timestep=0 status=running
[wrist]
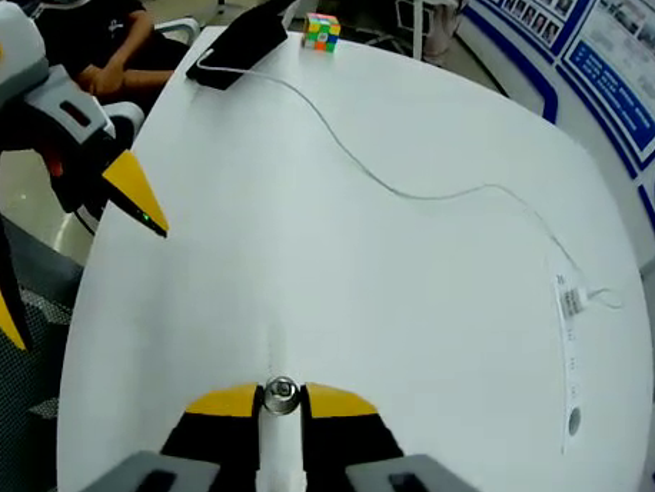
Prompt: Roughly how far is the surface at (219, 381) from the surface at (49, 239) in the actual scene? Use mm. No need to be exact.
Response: 1241 millimeters

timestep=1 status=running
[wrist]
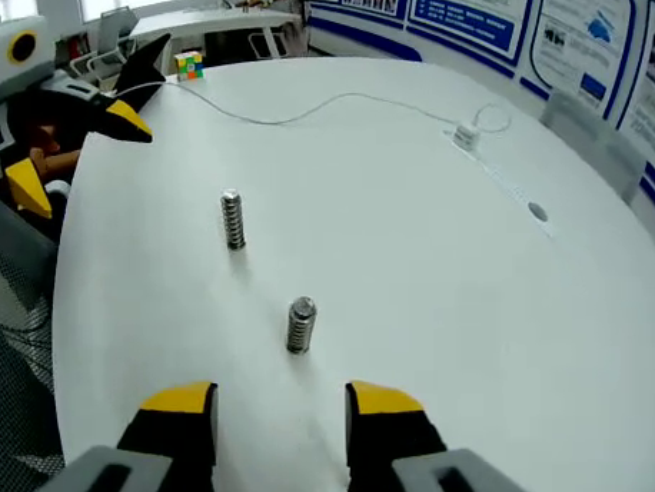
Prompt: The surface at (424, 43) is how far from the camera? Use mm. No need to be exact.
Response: 2105 millimeters

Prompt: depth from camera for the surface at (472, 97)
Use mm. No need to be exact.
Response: 698 millimeters

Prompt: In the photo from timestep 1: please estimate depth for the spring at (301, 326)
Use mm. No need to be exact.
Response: 169 millimeters

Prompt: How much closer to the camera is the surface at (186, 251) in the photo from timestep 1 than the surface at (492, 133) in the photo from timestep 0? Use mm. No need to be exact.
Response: 226 millimeters

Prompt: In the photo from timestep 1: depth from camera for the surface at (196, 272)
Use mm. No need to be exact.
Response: 233 millimeters

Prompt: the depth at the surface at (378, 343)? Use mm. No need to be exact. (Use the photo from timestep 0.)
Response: 250 millimeters

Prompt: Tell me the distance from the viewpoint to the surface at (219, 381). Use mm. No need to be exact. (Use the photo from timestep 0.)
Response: 204 millimeters

